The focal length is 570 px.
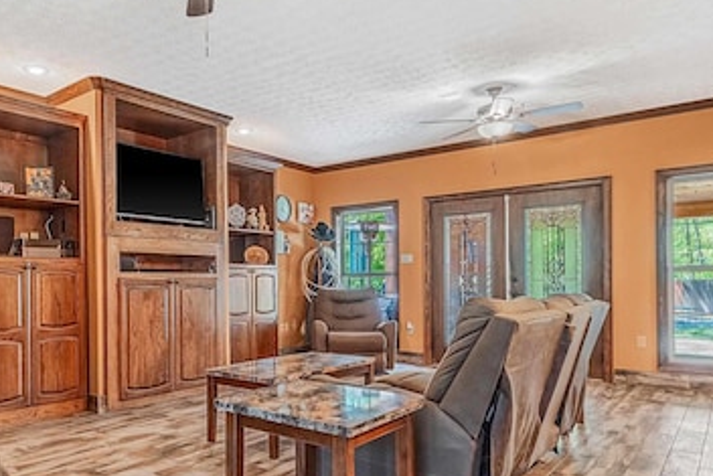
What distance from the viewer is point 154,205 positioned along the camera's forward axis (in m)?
4.68

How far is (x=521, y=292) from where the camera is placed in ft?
21.9

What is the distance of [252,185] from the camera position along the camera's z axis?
22.5 ft

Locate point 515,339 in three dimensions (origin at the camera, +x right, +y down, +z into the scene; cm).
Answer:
(58, 40, 233)

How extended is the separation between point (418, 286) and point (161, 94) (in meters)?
3.92

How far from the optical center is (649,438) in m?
4.01

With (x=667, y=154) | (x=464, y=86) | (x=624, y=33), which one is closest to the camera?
(x=624, y=33)

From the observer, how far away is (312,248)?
26.2 feet

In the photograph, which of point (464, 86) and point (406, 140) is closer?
point (464, 86)

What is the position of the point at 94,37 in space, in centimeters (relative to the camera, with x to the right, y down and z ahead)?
(-170, -130, 355)

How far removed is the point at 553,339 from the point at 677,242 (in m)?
3.83

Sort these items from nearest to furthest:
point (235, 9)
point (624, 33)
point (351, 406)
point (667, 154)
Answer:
point (351, 406)
point (235, 9)
point (624, 33)
point (667, 154)

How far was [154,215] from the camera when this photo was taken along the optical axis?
4.66 meters

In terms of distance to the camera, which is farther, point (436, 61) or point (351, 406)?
point (436, 61)

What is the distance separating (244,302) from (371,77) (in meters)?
2.65

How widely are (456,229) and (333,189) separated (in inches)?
72.3

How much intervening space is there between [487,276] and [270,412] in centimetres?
533

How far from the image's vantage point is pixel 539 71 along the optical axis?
4.89 metres

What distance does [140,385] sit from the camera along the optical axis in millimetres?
4336

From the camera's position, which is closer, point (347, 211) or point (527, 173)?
point (527, 173)

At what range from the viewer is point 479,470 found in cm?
240

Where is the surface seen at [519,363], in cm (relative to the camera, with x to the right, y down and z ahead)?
(63, 52, 245)

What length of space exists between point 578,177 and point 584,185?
0.10 meters
